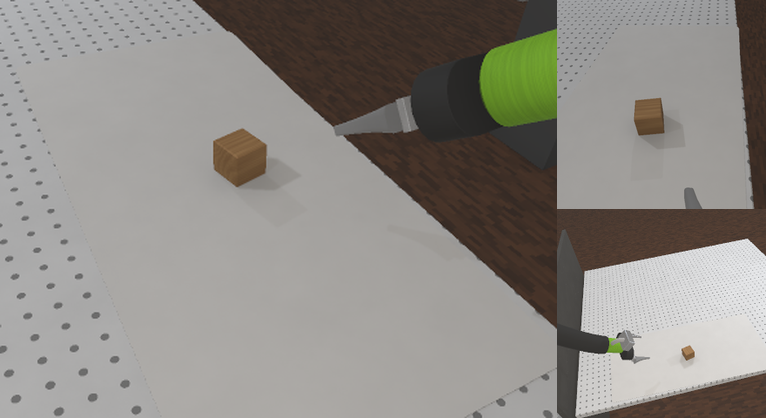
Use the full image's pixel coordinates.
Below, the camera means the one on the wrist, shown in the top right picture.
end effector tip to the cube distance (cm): 20.1
